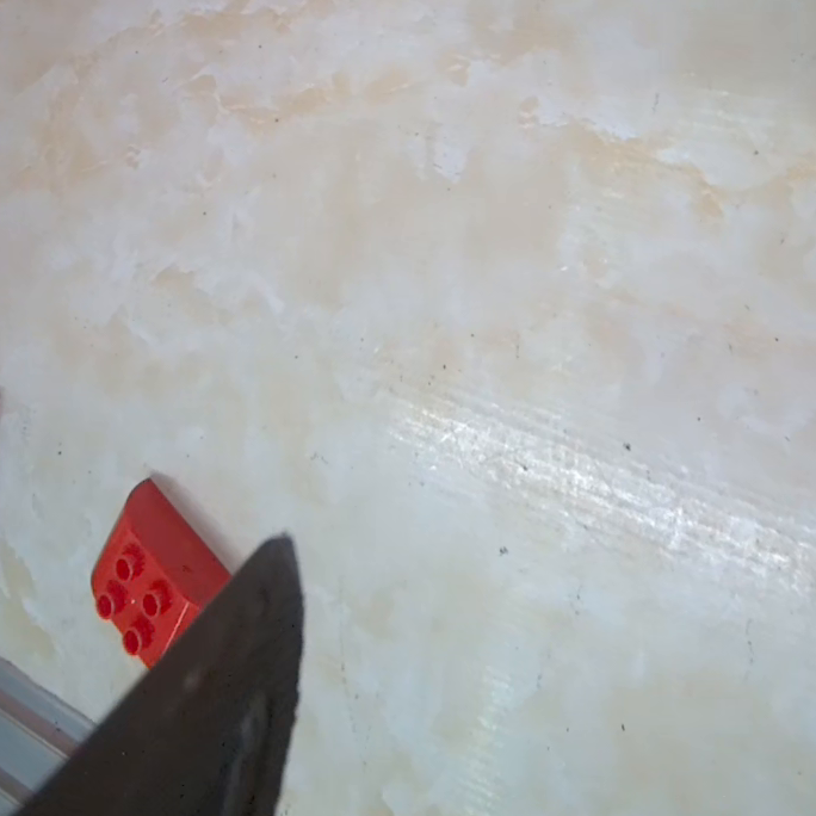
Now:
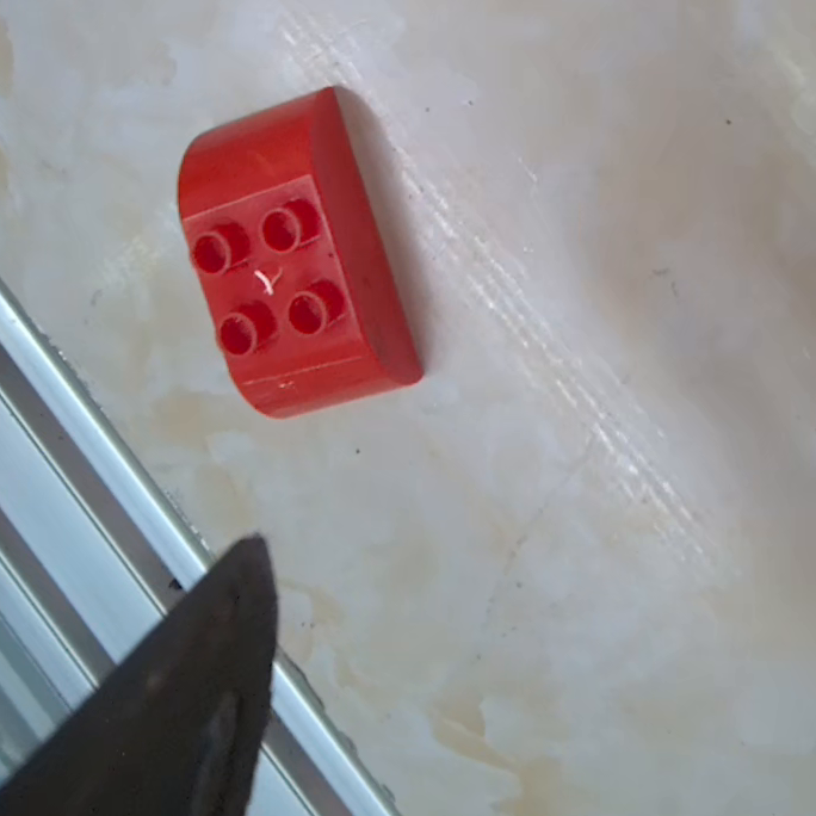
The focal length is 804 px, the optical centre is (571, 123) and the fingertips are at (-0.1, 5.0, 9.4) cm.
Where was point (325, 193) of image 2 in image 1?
[142, 533]
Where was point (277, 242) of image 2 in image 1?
[130, 576]
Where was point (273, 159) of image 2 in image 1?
[117, 533]
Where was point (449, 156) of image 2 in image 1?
[205, 471]
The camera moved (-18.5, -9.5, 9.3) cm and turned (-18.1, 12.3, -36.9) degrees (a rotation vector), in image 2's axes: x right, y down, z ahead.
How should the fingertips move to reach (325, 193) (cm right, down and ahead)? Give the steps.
Same point in image 1: (142, 533)
Lens distortion: small
Without the rotation = (142, 533) rotated by (18.1, -12.3, 36.9) degrees = (-181, -116)
Shift in x = -181 - 325 = -506 px
Pixels from centre = -181 - 571 = -752 px
Depth = (focal length × move right - pixels from centre × move ahead) / shift = (804 × (-18.5) - (-752) × 9.3) / (-506) = (-14874 - (-6993.6)) / (-506) = -7880.4 / (-506) = 15.6 cm
Right of the camera = (x - centre x) × depth / focal length = (325 - 571) × 15.6 / 804 = -4.8 cm
Down from the camera = (y - centre y) × depth / focal length = (193 - 123) × 15.6 / 804 = 1.4 cm
From the fingertips = (right, down, depth) - fingertips = (-4.8, 1.4, 15.6) - (-0.1, 5.0, 9.4) = (-4.7, -3.6, 6.2) cm
Between the fingers? no
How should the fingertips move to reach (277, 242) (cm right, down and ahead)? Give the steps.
Same point in image 1: (130, 576)
Lens distortion: small
Without the rotation = (130, 576) rotated by (18.1, -12.3, 36.9) degrees = (-214, -85)
Shift in x = -214 - 277 = -491 px
Pixels from centre = -214 - 571 = -785 px
Depth = (focal length × move right - pixels from centre × move ahead) / shift = (804 × (-18.5) - (-785) × 9.3) / (-491) = (-14874 - (-7300.5)) / (-491) = -7573.5 / (-491) = 15.4 cm
Right of the camera ≈ -5.7 cm
Down from the camera ≈ 2.1 cm
From the fingertips = (right, down, depth) - fingertips = (-5.7, 2.1, 15.4) - (-0.1, 5.0, 9.4) = (-5.6, -2.9, 6.0) cm
Between the fingers? no
